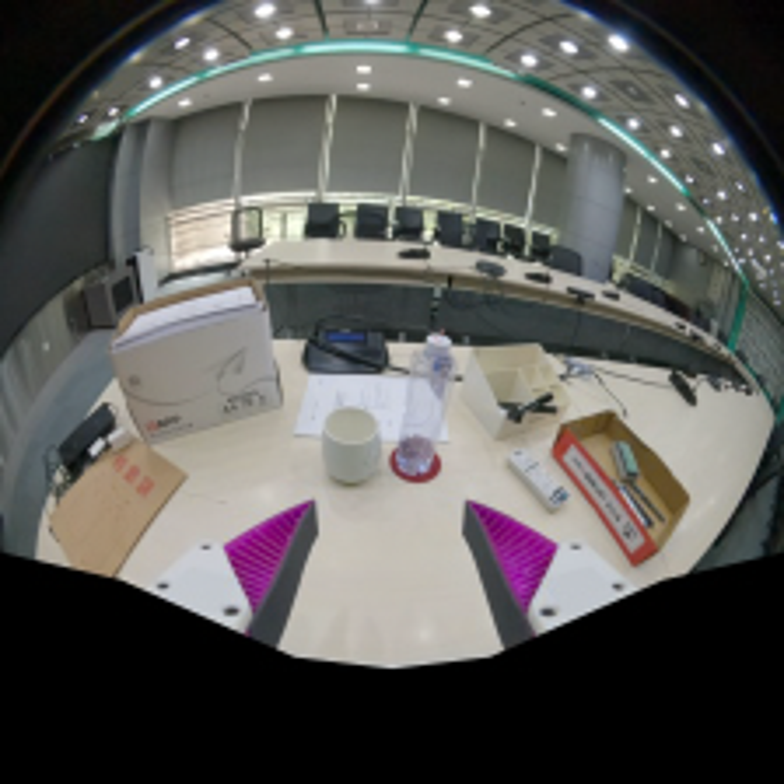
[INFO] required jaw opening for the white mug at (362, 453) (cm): 8.0
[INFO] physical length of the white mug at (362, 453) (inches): 4.5
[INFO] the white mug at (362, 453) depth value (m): 0.426
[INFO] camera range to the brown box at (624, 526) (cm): 37.6
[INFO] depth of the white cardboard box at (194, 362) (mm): 434
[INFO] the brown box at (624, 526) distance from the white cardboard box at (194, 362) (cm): 79.9
